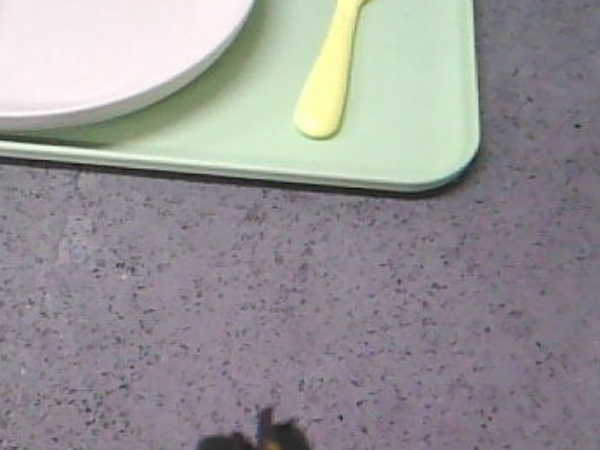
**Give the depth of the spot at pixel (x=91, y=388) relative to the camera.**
0.327m

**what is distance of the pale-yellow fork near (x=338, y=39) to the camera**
0.454m

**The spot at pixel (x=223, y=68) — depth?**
0.441m

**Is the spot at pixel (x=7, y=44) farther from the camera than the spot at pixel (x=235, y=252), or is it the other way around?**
the spot at pixel (x=7, y=44)

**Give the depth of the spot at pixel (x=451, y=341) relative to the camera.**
0.350m

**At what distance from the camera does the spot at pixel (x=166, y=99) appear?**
0.425m

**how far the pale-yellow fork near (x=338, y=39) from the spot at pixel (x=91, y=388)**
0.228m

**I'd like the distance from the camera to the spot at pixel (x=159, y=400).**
0.326m

